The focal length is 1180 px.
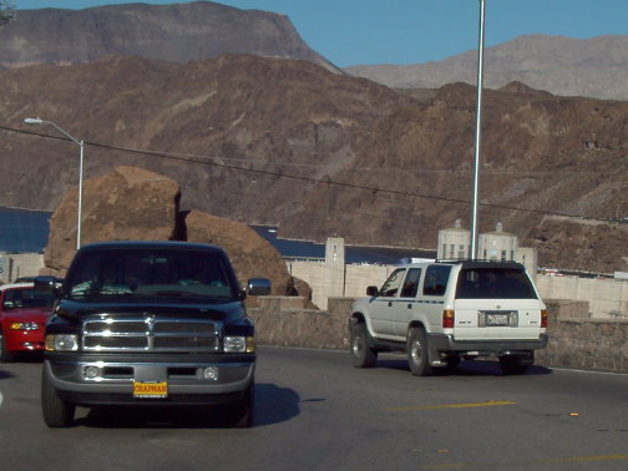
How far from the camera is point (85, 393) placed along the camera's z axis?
437 inches

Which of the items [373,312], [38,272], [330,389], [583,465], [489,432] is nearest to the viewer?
[583,465]

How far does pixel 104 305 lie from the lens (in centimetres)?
1140

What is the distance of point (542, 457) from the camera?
410 inches

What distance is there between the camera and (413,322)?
734 inches

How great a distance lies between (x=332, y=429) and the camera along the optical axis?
1212 cm

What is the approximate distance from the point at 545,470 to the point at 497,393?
5884 mm

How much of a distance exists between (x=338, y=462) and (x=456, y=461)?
40.6 inches

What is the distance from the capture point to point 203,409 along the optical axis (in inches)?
526

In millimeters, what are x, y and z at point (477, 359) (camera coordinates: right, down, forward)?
(3164, 2395, 22828)

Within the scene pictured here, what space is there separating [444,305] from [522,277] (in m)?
1.38

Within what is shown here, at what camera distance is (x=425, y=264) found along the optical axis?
18.8 m

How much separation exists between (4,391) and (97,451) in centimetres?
584

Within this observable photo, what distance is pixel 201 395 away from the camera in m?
11.2

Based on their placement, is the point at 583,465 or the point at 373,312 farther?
the point at 373,312

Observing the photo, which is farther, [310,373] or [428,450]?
[310,373]

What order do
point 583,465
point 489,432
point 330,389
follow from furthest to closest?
1. point 330,389
2. point 489,432
3. point 583,465

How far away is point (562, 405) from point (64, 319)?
6.20 meters

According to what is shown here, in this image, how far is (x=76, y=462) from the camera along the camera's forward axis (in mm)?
10088

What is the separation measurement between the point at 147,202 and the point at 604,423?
145ft

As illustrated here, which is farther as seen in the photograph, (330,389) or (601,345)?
(601,345)

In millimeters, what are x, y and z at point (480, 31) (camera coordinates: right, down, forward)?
(3838, -4701, 27271)

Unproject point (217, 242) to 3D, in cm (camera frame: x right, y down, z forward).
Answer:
(-444, 32, 5455)
